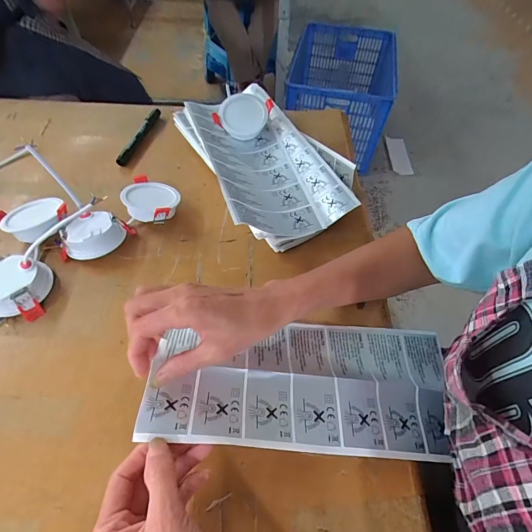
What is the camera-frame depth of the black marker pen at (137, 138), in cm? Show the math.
Opposite edges: (159, 109), (118, 165)
Physical span across the line of sight ~ 11.2 cm
Span in pixels = sqrt((159 - 118)**2 + (165 - 109)**2) = 69 px
Focal length ~ 320 px
Distance from the camera = focal length * physical span / span in pixels = 320 * 11.2 / 69 = 51.9 cm
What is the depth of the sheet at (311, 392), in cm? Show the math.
Opposite edges: (146, 380), (443, 400)
Physical span across the line of sight ~ 28.1 cm
Span in pixels = sqrt((443 - 146)**2 + (400 - 380)**2) = 298 px
Distance from the camera = focal length * physical span / span in pixels = 320 * 28.1 / 298 = 30.2 cm
